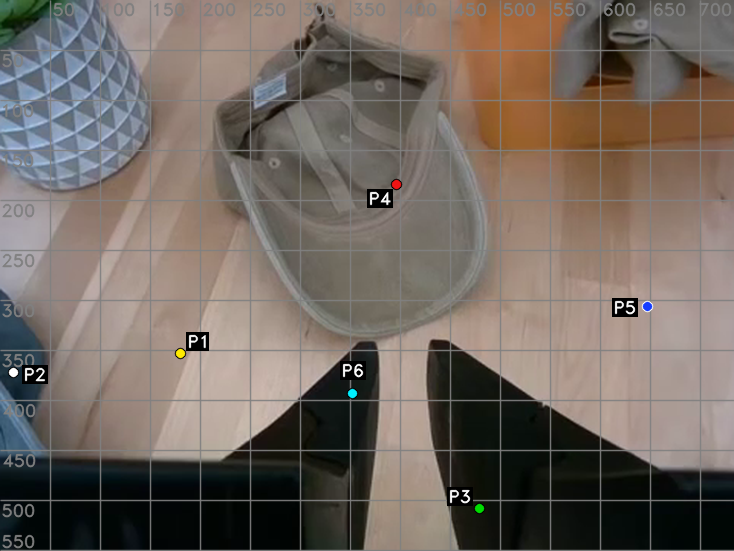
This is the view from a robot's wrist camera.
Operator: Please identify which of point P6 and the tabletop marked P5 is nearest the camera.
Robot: Point P6
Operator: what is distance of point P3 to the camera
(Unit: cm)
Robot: 7.1 centimetres
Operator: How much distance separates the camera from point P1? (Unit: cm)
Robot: 33.0 centimetres
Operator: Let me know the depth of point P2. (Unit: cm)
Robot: 30.4 centimetres
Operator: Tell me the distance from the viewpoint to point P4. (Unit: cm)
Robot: 37.9 centimetres
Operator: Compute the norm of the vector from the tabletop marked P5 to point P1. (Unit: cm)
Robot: 31.6 centimetres
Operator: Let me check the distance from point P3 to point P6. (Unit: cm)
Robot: 2.5 centimetres
